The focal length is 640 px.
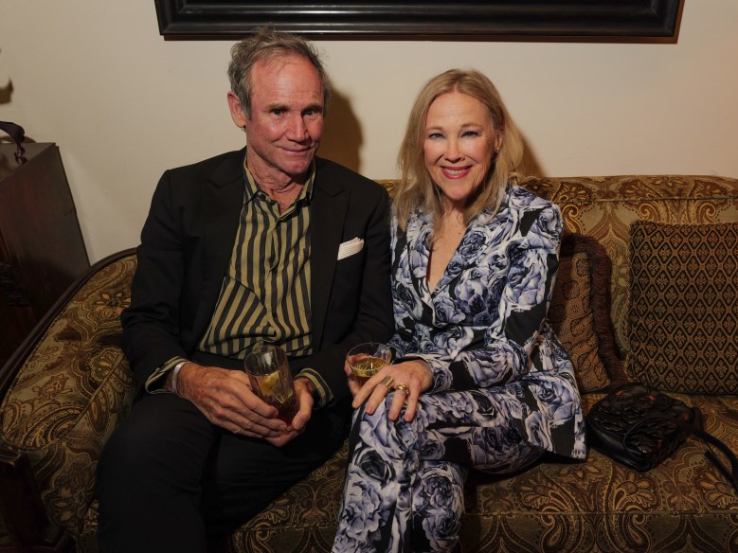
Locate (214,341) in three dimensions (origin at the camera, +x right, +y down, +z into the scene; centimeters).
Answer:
(-42, 18, 176)

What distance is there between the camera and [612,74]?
2.13m

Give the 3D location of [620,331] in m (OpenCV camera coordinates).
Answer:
(0.81, 0.18, 2.06)

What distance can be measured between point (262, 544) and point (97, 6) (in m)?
1.69

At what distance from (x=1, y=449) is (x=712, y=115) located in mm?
2350

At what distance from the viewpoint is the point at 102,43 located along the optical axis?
2.10m

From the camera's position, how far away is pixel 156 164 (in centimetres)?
229

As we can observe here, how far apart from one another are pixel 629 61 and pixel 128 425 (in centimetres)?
188

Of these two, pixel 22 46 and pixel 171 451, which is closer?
pixel 171 451

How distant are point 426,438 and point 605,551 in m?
0.56

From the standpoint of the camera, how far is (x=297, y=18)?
6.67ft

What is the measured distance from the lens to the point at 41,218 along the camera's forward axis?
2150 millimetres

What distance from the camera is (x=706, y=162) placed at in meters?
2.28

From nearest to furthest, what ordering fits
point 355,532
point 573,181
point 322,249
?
point 355,532 → point 322,249 → point 573,181

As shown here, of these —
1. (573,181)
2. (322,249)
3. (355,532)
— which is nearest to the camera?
(355,532)

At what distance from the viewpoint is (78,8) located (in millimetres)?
2054

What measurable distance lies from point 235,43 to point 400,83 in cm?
55

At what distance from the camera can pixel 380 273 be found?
72.4 inches

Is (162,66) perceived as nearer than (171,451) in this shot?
No

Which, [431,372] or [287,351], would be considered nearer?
[431,372]

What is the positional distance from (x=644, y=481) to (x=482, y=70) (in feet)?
4.44

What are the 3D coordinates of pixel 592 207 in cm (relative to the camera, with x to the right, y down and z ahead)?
(72, -22, 203)

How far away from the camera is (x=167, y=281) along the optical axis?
5.75 ft
